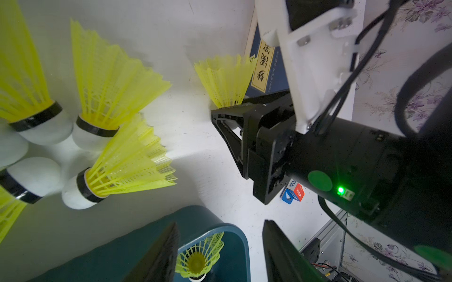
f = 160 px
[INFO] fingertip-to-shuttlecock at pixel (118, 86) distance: 109 millimetres
